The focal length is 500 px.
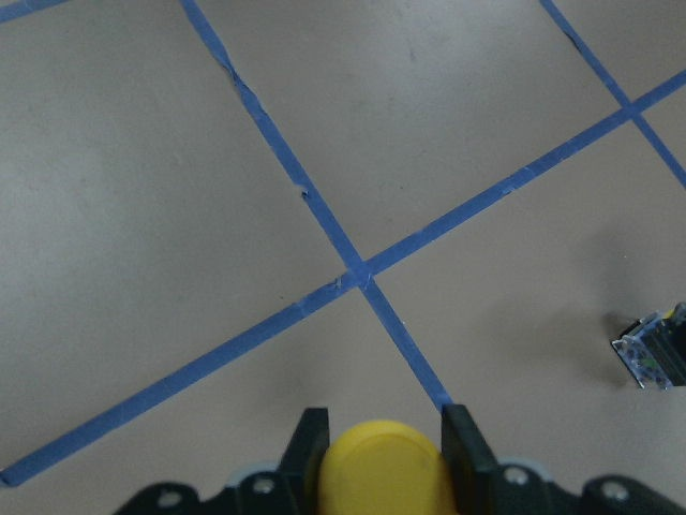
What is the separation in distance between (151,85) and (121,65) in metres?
0.022

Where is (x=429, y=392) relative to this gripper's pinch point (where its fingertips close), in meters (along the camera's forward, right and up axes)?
(0.112, 0.033, -0.016)

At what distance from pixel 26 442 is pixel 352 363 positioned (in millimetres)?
161

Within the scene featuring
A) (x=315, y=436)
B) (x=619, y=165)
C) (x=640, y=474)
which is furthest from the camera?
(x=619, y=165)

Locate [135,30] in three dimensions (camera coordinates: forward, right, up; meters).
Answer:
(0.303, -0.131, 0.137)

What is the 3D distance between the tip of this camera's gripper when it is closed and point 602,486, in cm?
7.0

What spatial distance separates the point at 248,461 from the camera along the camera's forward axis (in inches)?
9.68

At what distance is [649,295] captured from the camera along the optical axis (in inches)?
12.35

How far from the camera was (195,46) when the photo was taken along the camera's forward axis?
307mm

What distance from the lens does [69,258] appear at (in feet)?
0.849

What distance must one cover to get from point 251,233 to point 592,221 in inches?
8.58

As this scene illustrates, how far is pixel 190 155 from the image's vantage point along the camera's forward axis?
287mm

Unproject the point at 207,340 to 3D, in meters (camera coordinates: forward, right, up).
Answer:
(0.259, -0.074, -0.045)

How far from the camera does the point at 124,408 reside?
9.57 inches

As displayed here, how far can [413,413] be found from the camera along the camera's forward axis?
0.875 feet

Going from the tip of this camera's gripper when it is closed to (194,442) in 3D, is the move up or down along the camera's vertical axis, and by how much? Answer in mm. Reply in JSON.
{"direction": "down", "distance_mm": 33}

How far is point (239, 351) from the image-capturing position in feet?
0.854

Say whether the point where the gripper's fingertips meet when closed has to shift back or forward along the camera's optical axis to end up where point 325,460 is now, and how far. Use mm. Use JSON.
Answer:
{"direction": "back", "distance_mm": 22}

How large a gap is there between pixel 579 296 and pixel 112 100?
30.3 cm

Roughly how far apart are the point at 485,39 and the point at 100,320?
30.6 centimetres

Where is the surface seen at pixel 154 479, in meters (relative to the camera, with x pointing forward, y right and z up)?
(0.237, -0.093, -0.108)

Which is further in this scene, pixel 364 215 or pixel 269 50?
pixel 269 50

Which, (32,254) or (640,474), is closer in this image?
(32,254)

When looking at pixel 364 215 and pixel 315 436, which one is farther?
pixel 364 215

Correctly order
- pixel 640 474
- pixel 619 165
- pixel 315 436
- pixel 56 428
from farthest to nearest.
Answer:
pixel 619 165 → pixel 640 474 → pixel 56 428 → pixel 315 436

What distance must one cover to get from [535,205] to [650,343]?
10.4 cm

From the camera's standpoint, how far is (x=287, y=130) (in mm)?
302
